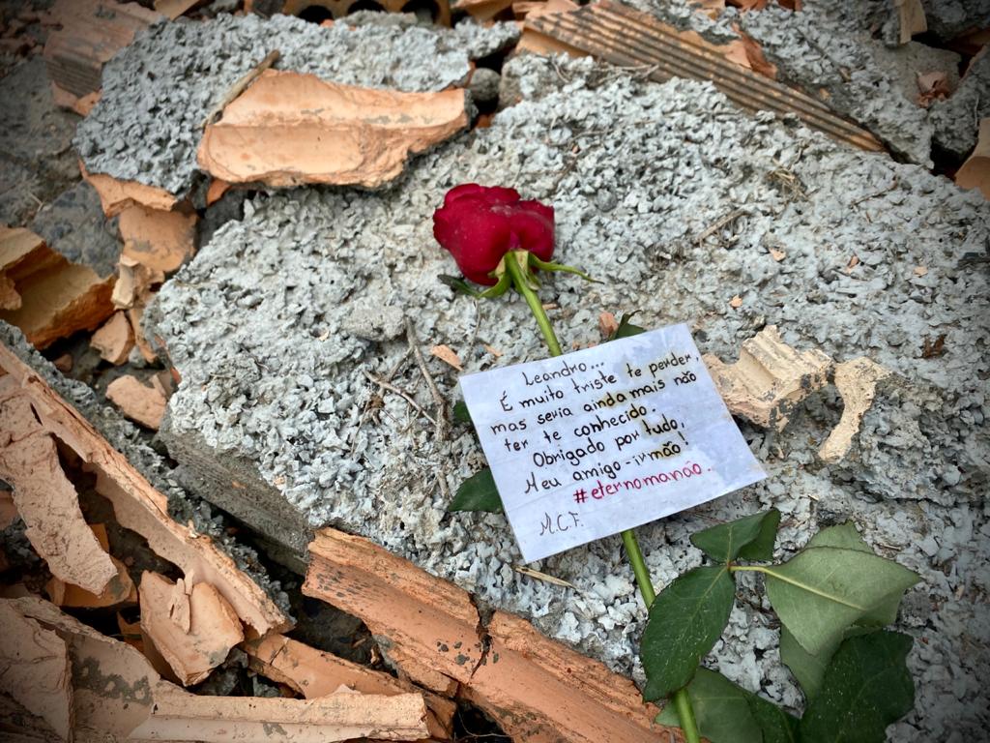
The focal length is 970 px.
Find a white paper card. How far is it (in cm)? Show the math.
Pixel: (606, 438)
Edges: (487, 456), (734, 423)
Apparent size = sqrt((734 - 487)^2 + (456 - 423)^2) = 249 px
True size ≈ 11.0 cm
Depth = focal length * true size / apparent size = 970 * 11.0 / 249 = 42.9 cm
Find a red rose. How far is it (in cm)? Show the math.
Pixel: (491, 228)
Edges: (434, 227), (552, 229)
Apparent size = sqrt((552 - 434)^2 + (229 - 227)^2) = 118 px
True size ≈ 5.8 cm
Depth = focal length * true size / apparent size = 970 * 5.8 / 118 = 47.7 cm
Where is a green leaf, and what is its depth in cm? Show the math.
Pixel: (831, 592)
Edges: (774, 607), (913, 573)
Apparent size = sqrt((913 - 774)^2 + (607 - 573)^2) = 143 px
True size ≈ 5.6 cm
Depth = focal length * true size / apparent size = 970 * 5.6 / 143 = 38.0 cm
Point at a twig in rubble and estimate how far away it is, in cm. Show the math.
Pixel: (428, 382)
Edges: (406, 318), (446, 438)
Apparent size = sqrt((446 - 406)^2 + (438 - 318)^2) = 126 px
True size ≈ 5.9 cm
Depth = focal length * true size / apparent size = 970 * 5.9 / 126 = 45.4 cm
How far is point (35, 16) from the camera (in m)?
0.727
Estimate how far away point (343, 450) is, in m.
0.450
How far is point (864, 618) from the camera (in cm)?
37.3
